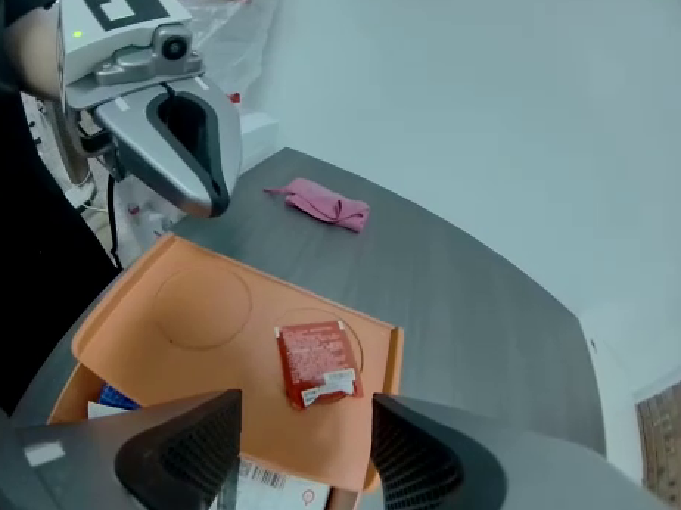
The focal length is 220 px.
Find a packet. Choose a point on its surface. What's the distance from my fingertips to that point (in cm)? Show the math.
Where the fingertips would meet: at (297, 394), depth: about 10.7 cm
Packet: at (317, 361), depth: about 16.0 cm
Forward = object depth - fingertip depth = 16.0 - 10.7 = 5.3 cm
Right of the fingertips: about 1.2 cm
Down from the fingertips: about 0.1 cm
Straight-line distance = sqrt(forward^2 + right^2 + down^2) = sqrt(5.3^2 + 1.2^2 + 0.1^2) = 5.4 cm
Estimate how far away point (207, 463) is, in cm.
6.5
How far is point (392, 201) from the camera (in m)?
0.504
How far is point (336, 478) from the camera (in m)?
0.122
